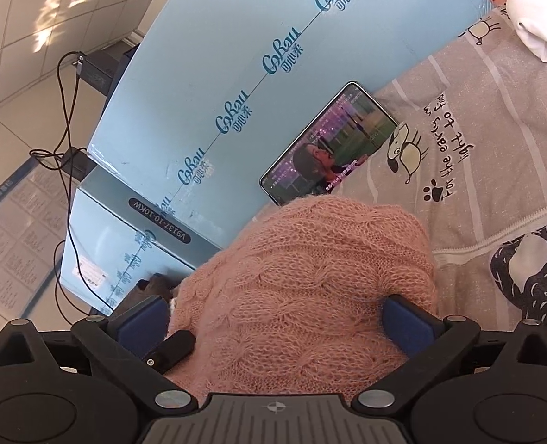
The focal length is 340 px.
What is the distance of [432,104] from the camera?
0.232 meters

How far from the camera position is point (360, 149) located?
345mm

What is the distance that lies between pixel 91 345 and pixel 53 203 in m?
2.747

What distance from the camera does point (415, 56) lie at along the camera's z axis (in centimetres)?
31.3

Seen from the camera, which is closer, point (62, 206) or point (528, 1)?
point (528, 1)

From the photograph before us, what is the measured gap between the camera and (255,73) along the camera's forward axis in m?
0.346

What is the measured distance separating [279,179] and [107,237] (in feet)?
1.128

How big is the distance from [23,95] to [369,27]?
340.5 cm

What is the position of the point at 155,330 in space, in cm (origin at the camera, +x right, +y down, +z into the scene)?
(-4.2, 3.9, 11.5)

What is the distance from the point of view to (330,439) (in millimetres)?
48

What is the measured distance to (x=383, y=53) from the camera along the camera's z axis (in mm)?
317

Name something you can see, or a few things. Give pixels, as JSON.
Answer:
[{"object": "sweater", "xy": [304, 279]}]

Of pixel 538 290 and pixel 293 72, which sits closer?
pixel 538 290

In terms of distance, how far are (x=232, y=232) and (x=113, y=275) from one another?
13.81 inches

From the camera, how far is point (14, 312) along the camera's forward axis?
171.1 cm

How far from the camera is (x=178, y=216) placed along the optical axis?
18.17 inches

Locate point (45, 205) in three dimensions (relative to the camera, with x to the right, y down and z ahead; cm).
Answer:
(-172.6, -11.8, 221.4)

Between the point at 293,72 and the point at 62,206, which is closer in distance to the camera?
the point at 293,72
